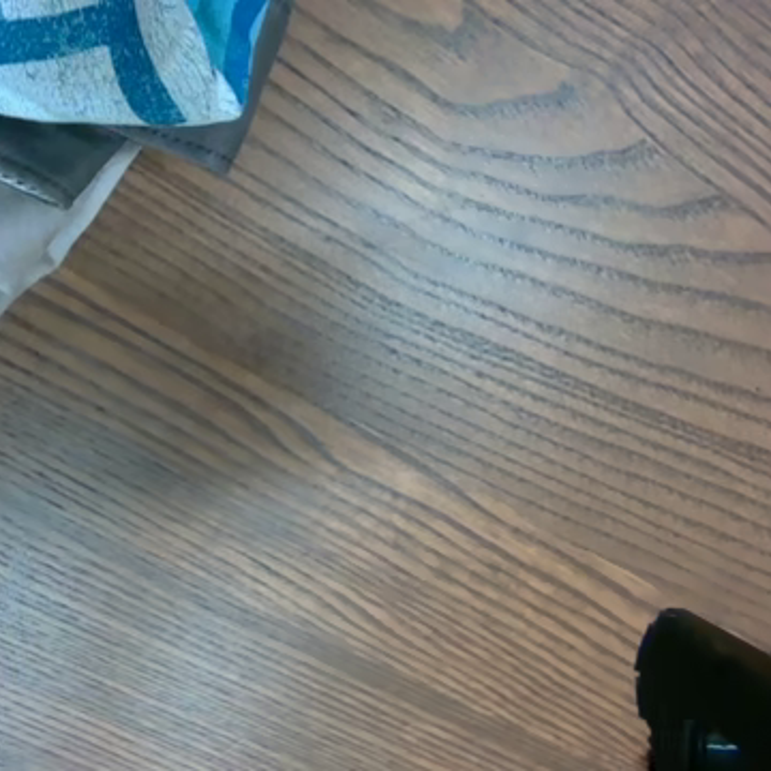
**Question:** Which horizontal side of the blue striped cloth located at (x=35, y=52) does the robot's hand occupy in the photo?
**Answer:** Right

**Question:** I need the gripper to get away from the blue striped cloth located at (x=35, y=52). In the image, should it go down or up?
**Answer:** Down

